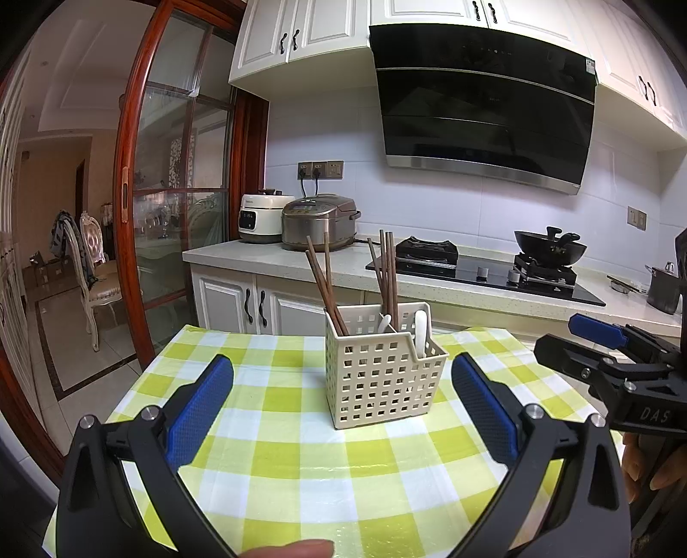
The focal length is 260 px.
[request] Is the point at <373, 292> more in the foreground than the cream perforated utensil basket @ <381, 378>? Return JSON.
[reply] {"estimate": false}
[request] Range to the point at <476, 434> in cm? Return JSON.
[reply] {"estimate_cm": 29.1}
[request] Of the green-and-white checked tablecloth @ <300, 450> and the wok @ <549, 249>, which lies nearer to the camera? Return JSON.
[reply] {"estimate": "green-and-white checked tablecloth"}
